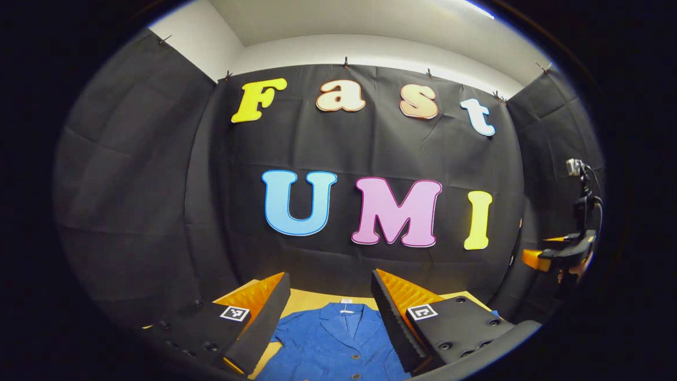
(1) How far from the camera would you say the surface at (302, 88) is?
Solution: The surface at (302, 88) lies at roughly 82.3 centimeters from the camera.
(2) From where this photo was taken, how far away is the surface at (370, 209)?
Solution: From the lens, the surface at (370, 209) is about 75.3 centimeters away.
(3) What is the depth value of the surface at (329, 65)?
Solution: The surface at (329, 65) is at a depth of 82.7 centimeters.
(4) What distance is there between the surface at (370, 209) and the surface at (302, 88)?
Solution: Measured in 3D, the distance from the surface at (370, 209) to the surface at (302, 88) is 76.8 centimeters.
